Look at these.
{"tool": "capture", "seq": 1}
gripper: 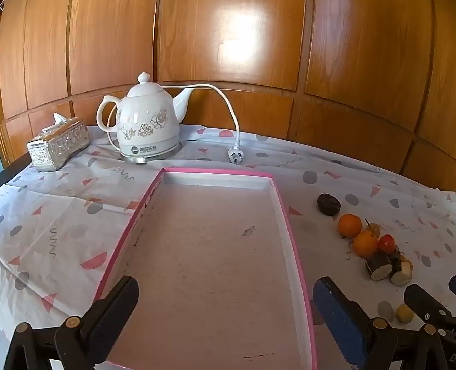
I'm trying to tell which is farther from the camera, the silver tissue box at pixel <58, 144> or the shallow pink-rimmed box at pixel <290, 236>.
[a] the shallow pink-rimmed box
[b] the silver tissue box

[b]

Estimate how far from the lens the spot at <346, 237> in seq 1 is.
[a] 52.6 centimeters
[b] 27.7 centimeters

[b]

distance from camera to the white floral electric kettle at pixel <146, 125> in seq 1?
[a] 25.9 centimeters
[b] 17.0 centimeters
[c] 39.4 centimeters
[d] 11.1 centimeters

[c]

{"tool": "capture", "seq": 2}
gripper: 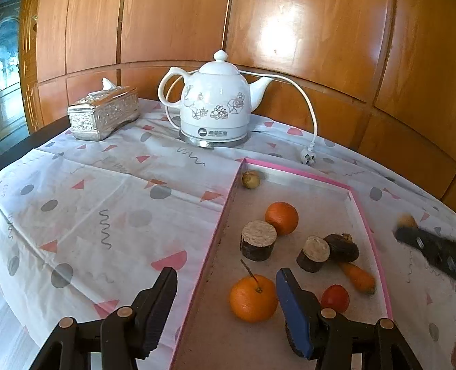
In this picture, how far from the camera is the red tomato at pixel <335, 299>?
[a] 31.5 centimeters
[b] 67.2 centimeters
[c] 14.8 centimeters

[c]

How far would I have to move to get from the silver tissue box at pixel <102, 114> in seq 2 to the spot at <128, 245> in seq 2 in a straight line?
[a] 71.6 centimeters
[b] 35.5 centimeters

[b]

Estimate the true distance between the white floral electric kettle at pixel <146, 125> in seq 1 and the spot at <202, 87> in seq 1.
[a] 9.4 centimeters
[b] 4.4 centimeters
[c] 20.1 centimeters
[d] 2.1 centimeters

[c]

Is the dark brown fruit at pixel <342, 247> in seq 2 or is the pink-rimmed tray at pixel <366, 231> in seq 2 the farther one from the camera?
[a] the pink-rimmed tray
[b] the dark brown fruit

[a]

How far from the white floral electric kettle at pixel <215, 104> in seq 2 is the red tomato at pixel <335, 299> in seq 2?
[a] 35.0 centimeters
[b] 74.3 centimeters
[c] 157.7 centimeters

[a]

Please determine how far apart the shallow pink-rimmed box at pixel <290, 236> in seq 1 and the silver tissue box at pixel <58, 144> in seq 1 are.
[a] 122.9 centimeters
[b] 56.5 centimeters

[b]

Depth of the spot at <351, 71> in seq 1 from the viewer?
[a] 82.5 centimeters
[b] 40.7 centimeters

[b]

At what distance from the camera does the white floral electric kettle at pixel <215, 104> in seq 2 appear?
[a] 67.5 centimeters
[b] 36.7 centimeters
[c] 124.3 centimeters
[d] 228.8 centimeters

[b]

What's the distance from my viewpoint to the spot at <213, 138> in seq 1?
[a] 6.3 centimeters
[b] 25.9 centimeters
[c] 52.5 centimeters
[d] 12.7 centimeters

[c]

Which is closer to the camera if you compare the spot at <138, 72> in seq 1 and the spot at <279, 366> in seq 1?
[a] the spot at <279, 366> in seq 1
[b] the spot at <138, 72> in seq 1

[a]

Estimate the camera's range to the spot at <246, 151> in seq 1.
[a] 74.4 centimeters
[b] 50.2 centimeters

[b]

